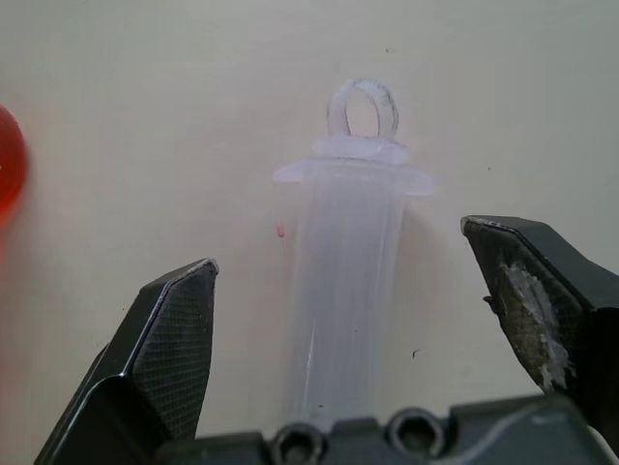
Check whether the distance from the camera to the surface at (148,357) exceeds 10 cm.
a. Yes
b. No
b.
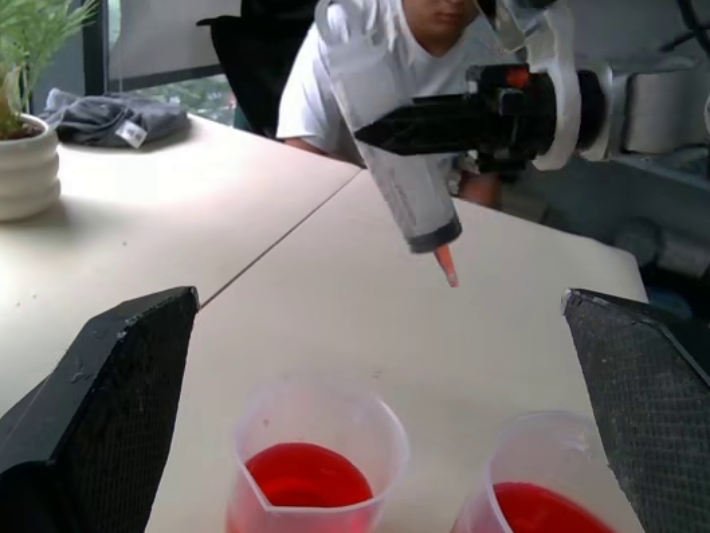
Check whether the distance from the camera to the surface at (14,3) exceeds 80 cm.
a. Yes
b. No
b.
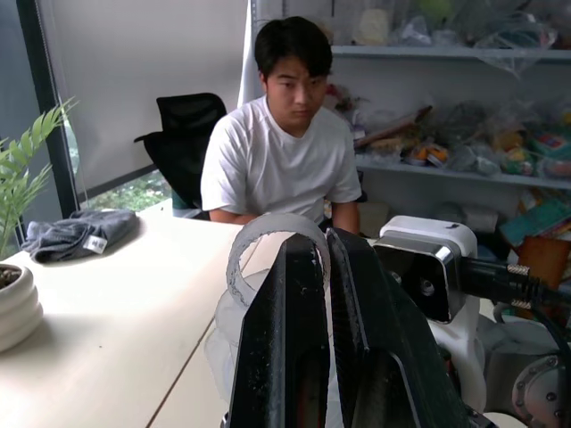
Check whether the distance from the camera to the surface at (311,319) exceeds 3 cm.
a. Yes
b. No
a.
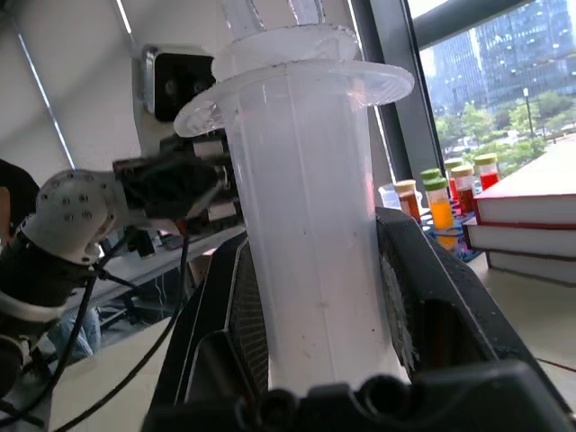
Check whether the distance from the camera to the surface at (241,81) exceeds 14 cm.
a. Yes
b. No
b.
